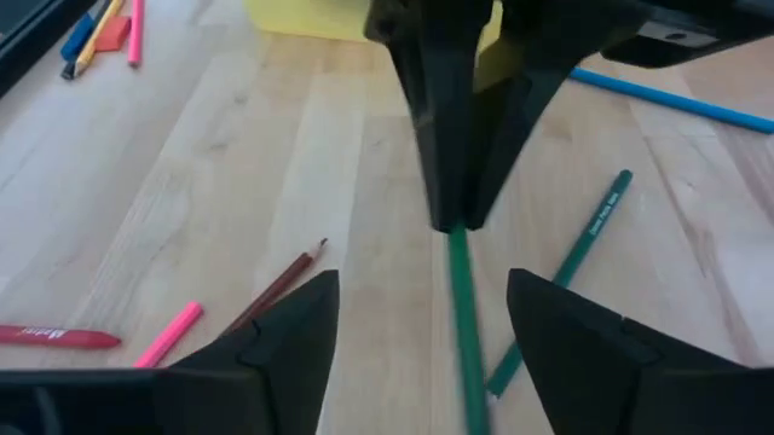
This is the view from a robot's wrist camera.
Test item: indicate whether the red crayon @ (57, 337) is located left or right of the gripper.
For the red crayon @ (57, 337), it's left.

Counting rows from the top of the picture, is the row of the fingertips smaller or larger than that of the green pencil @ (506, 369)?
The row number is smaller for the fingertips.

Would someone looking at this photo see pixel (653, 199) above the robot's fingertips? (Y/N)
Y.

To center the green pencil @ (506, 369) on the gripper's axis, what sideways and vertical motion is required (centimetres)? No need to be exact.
Shift 4 centimetres to the right and 7 centimetres down.

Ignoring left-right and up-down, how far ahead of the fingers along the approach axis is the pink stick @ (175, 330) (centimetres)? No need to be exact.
That'd be 6 centimetres.

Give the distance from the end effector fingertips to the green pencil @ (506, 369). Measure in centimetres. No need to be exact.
Close to 9 centimetres.

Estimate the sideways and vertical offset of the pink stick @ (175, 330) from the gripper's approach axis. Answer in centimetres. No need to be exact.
Aligning the claw with the pink stick @ (175, 330) in the tool frame takes 12 centimetres to the left and 6 centimetres down.

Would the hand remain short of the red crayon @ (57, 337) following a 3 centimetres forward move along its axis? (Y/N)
Y

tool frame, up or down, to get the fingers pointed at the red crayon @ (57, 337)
To aim directly at the red crayon @ (57, 337), the end effector must shift, in its own frame, down.

